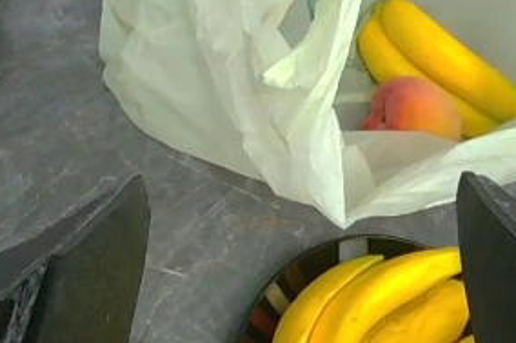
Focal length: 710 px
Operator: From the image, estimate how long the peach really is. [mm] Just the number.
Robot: 68
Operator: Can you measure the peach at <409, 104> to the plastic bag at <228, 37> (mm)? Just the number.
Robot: 218
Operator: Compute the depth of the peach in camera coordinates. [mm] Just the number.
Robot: 540
